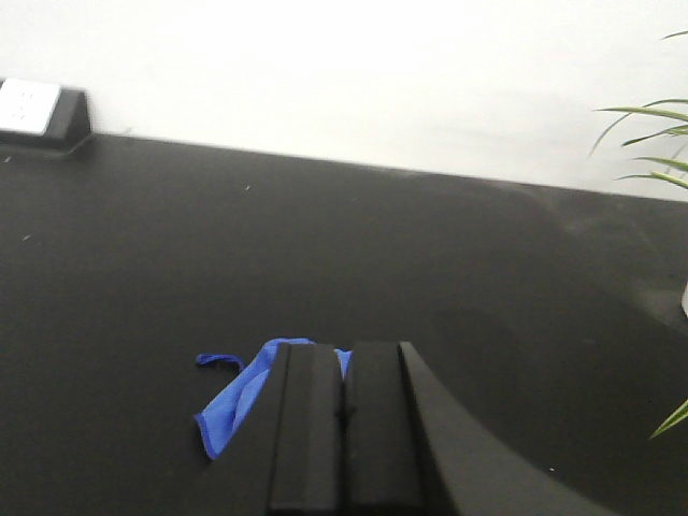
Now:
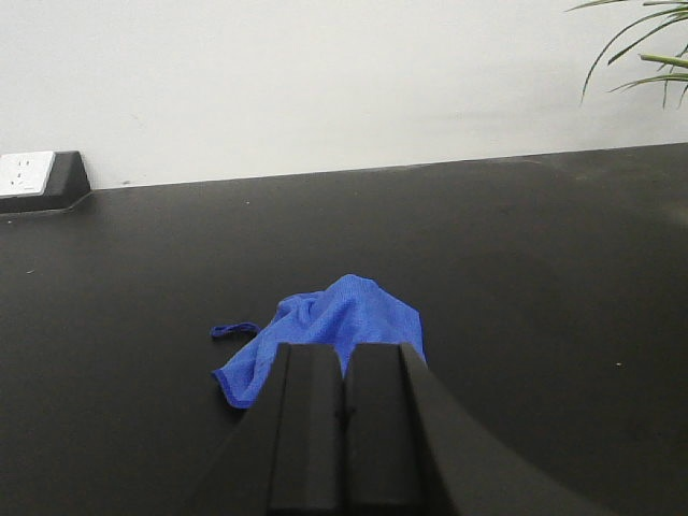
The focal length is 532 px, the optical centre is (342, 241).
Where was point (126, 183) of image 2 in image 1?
[129, 130]
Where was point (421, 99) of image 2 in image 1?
[438, 111]
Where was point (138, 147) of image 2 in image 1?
[145, 99]
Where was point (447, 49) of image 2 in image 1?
[475, 69]
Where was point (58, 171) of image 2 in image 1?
[61, 112]
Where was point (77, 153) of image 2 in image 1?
[83, 93]
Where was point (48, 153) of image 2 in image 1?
[54, 87]
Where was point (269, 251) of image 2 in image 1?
[261, 260]
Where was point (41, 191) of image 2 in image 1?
[42, 132]
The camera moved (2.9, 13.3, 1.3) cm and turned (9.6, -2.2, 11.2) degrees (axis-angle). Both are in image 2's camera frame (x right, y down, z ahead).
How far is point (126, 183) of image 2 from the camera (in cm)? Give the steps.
Same point in image 1: (129, 130)
Lens distortion: small
Without the rotation = (129, 130) rotated by (-9.6, 2.2, -11.2) degrees = (147, 261)
Disparity in y = 261 − 183 = 78 px
Pixels from centre = 261 − 241 = 20 px
Depth = (focal length × move down − pixels from centre × move ahead) ÷ disparity = (532 × 13.3 − 20 × 1.3) ÷ 78 = (7075.6 − 26) ÷ 78 = 7049.6 ÷ 78 = 90.4 cm
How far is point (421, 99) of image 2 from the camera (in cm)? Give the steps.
Same point in image 1: (438, 111)
Lens distortion: small
Without the rotation = (438, 111) rotated by (-9.6, 2.2, -11.2) degrees = (438, 184)
Disparity in y = 184 − 99 = 85 px
Pixels from centre = 184 − 241 = -57 px
Depth = (focal length × move down − pixels from centre × move ahead) ÷ disparity = (532 × 13.3 − (-57) × 1.3) ÷ 85 = (7075.6 − (-74.1)) ÷ 85 = 7149.7 ÷ 85 = 84.1 cm
